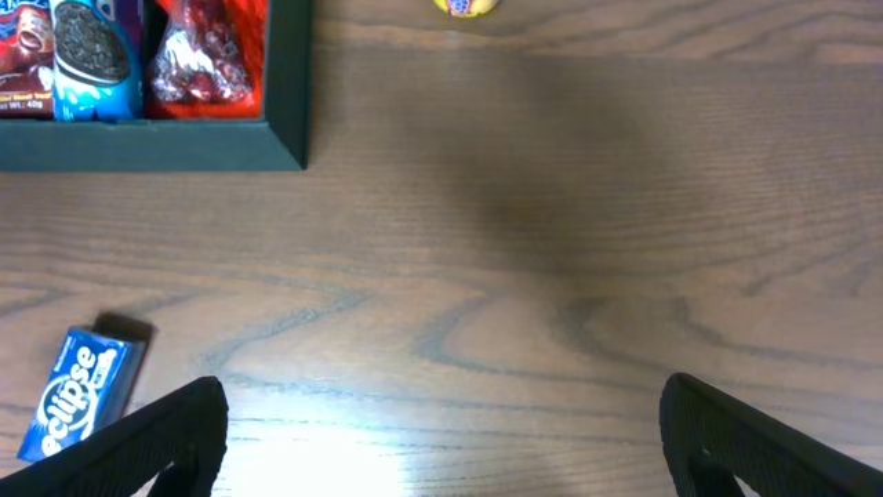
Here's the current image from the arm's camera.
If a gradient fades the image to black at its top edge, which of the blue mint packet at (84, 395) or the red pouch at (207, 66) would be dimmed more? the red pouch
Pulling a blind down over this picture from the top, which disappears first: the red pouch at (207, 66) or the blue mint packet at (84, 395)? the red pouch
